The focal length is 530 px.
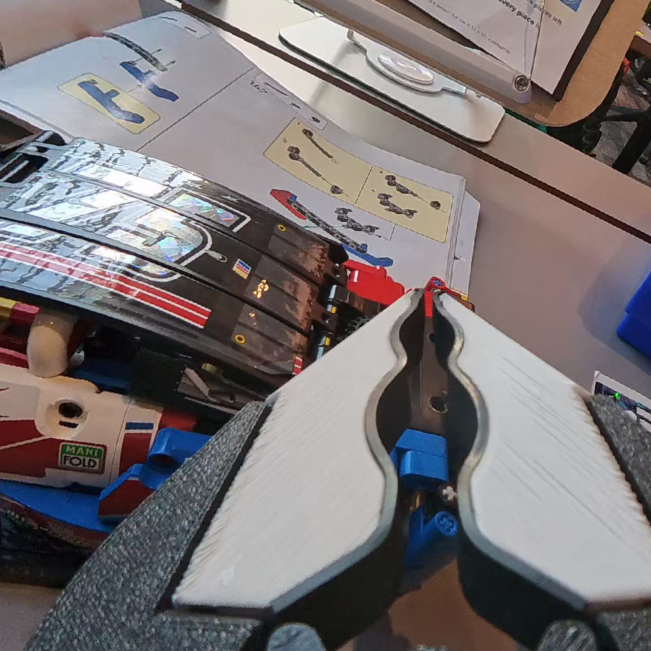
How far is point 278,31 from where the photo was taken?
53.9cm

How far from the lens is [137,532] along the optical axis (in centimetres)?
7.7

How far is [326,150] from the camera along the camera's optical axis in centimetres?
38.3

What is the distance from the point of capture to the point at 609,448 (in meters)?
0.08

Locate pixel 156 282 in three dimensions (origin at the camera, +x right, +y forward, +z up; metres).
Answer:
(-0.040, 0.148, 0.010)

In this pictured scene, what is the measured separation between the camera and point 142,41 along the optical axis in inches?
13.72

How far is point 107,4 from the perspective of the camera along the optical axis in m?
0.38

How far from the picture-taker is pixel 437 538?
13.9 centimetres

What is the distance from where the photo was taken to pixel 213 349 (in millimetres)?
139

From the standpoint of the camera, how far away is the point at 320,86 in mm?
476
